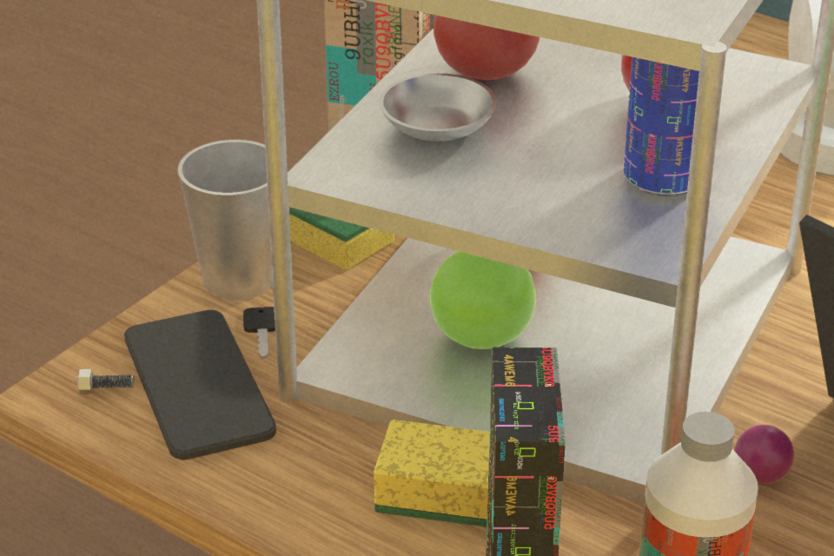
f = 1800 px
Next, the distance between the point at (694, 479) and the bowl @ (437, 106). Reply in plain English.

Estimated: 13.9 inches.

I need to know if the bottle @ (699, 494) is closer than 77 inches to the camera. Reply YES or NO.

YES

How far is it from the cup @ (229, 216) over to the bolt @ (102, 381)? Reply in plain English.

Around 6.1 inches, point to point.

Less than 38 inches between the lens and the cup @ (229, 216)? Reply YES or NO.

NO

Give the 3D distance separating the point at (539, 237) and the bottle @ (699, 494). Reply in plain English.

Estimated: 7.7 inches.

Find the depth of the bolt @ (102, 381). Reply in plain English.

Approximately 50.7 inches.

